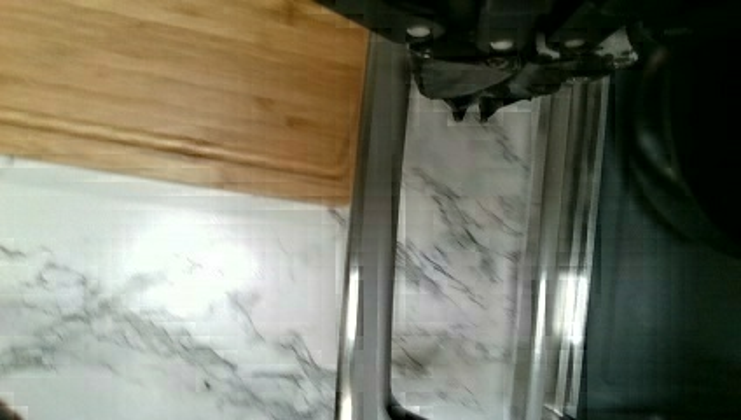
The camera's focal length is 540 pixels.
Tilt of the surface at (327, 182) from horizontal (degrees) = 1
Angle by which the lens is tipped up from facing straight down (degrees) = 11
